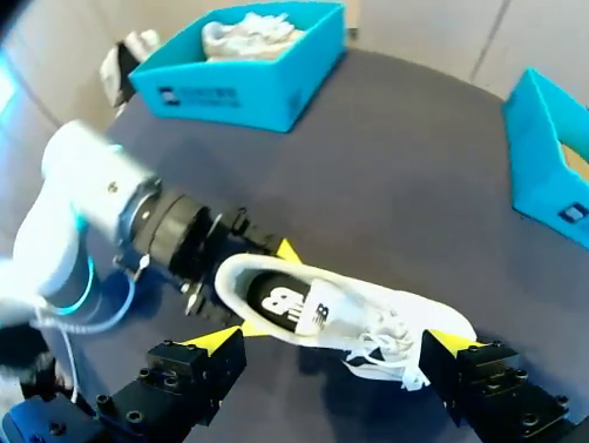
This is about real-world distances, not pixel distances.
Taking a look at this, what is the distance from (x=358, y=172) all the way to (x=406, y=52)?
1461 mm

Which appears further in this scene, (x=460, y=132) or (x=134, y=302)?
(x=460, y=132)

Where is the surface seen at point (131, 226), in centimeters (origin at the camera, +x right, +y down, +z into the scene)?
(-17.5, 0.1, 22.2)

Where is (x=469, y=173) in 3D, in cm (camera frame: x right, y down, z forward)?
(28.5, -8.7, 32.9)

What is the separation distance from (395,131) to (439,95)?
16.8 cm

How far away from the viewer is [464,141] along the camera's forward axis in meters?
0.354

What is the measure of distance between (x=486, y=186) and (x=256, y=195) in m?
0.374

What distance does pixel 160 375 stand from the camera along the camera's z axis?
2.58 inches

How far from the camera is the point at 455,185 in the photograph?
32.5cm

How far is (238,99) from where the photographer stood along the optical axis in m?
0.364

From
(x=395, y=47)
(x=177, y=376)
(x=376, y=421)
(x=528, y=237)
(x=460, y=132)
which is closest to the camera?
(x=177, y=376)

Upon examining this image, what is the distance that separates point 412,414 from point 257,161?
0.433 meters

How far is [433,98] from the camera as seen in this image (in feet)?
1.319

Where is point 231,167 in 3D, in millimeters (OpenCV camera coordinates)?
(-105, -89, 394)

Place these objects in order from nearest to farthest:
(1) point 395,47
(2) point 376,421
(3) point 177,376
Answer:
(3) point 177,376
(2) point 376,421
(1) point 395,47

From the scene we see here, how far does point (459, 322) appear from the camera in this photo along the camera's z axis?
0.689 ft

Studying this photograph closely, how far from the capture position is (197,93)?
379 mm

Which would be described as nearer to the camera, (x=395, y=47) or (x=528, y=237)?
(x=528, y=237)

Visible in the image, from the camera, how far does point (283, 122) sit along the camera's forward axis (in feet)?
1.266

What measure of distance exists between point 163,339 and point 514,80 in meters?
2.089

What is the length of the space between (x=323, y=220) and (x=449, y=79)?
0.470 metres

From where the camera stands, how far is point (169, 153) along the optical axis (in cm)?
43.8
